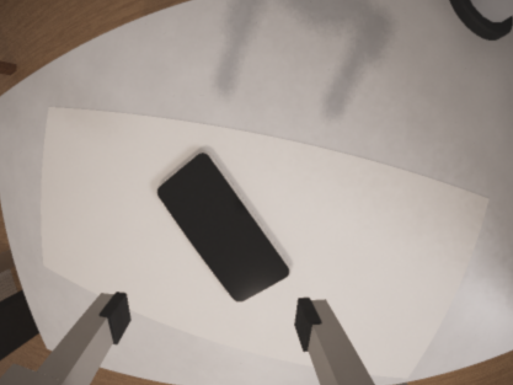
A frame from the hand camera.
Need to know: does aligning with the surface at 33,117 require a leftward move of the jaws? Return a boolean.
true
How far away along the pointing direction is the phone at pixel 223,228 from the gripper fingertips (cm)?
14.7 cm ahead.
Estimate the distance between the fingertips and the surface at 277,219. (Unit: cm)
roughly 15.3 cm
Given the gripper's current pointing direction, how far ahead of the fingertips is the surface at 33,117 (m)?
0.227 m more.
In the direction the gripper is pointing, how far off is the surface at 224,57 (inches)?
Around 6.3 in forward.
